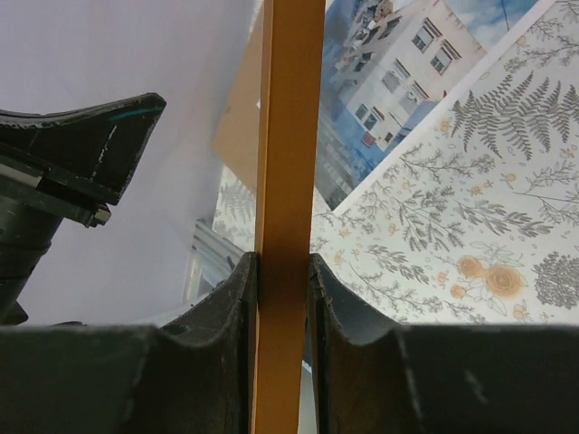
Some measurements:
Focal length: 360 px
Q1. distance from camera to the surface at (270, 164) in m? Leave out the unit.
A1. 0.129

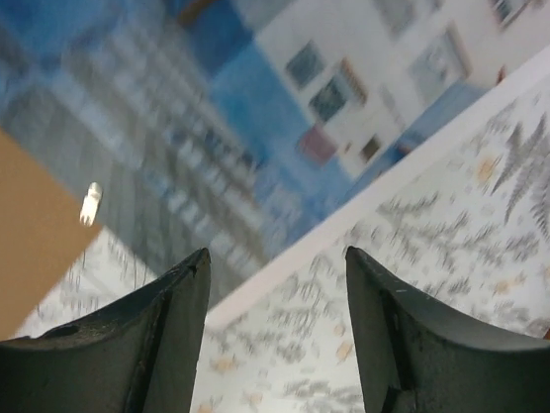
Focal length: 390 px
Q2. distance from camera to the surface at (87, 40) in m? Leave out the unit.
A2. 0.201

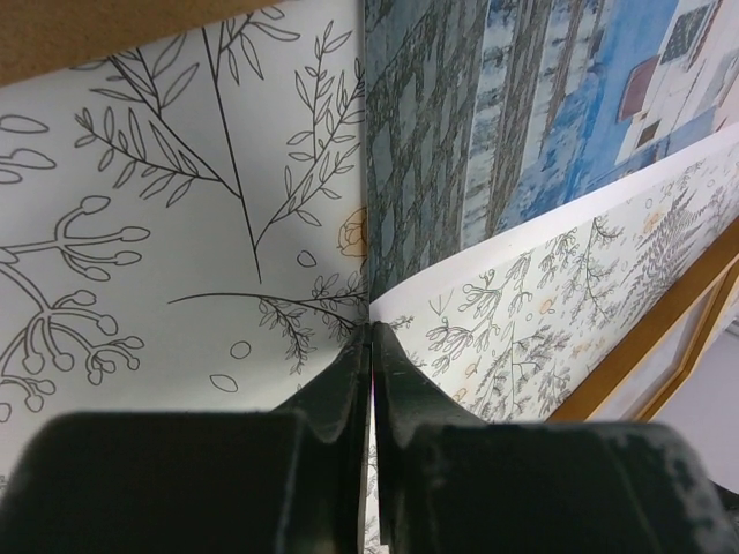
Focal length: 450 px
Q3. distance from camera to the surface at (125, 150) in m? Leave out the unit.
A3. 0.080

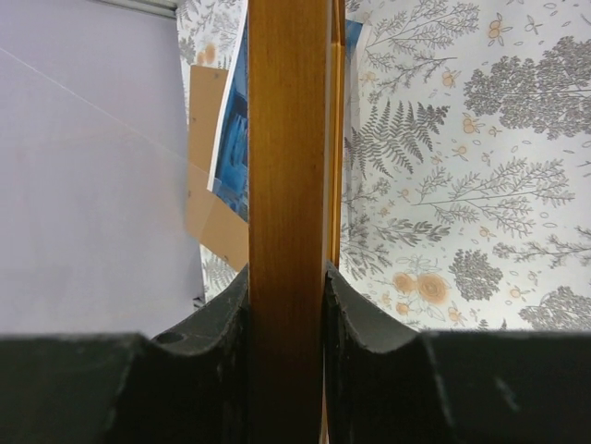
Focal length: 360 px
Q4. distance from camera to the surface at (464, 80) in m? Leave out the unit.
A4. 0.396

